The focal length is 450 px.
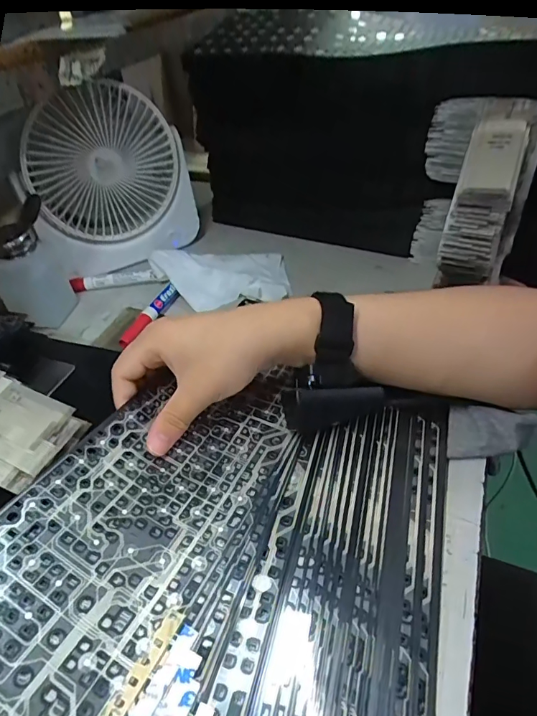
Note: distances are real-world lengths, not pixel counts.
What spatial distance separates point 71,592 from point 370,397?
0.224 meters

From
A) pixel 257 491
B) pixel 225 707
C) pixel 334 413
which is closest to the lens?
pixel 225 707

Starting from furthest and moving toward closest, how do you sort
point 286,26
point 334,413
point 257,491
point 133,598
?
point 286,26, point 334,413, point 257,491, point 133,598

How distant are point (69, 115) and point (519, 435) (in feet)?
1.666

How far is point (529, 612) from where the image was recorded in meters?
0.527

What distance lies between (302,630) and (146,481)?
0.132 metres

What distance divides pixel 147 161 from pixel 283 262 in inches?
7.75

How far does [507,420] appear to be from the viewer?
0.351 meters

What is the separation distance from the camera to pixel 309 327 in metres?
0.319

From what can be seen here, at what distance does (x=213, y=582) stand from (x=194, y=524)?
3.8 centimetres

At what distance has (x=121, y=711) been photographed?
0.207m

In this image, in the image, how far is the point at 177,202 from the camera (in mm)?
560

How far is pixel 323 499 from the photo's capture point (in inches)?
11.61

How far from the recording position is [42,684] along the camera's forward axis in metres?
0.208

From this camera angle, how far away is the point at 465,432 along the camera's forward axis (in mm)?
347

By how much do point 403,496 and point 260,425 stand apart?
0.113 meters

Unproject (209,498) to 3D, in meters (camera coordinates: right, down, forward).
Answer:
(-0.038, 0.092, 0.294)

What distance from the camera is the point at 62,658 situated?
0.711 feet

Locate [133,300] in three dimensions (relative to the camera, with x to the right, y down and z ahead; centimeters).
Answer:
(-15.7, -6.7, 52.2)

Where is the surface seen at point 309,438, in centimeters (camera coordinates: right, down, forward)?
(3.0, 5.9, 32.8)

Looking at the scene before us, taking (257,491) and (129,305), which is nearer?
(257,491)

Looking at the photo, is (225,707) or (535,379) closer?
(225,707)
